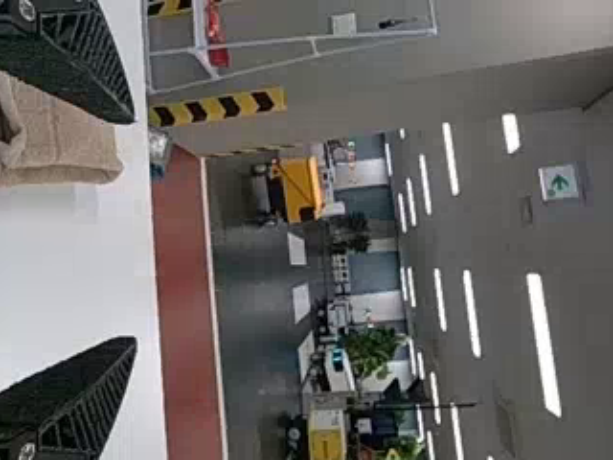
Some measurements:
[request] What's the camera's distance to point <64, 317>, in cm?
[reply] About 40.5cm.
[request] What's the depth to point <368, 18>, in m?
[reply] About 2.186m.
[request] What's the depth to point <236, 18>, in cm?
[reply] About 229.0cm.
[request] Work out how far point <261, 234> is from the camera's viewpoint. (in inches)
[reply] About 203.0in.
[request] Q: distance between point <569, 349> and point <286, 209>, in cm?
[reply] About 306.1cm.
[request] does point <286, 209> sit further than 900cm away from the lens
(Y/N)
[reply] N.
